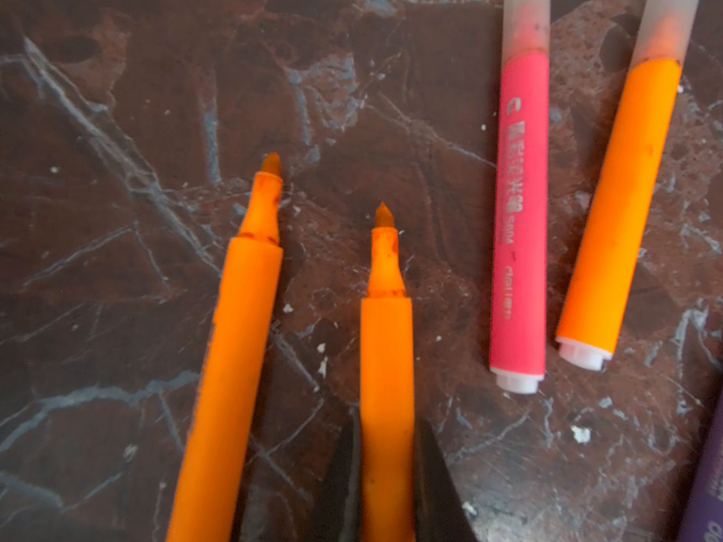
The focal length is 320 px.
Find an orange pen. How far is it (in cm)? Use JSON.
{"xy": [216, 445], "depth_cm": 8.4}
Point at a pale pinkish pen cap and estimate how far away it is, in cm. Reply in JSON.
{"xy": [526, 1], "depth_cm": 10.7}
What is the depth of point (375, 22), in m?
0.115
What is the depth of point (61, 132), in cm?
10.2
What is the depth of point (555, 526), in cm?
10.1
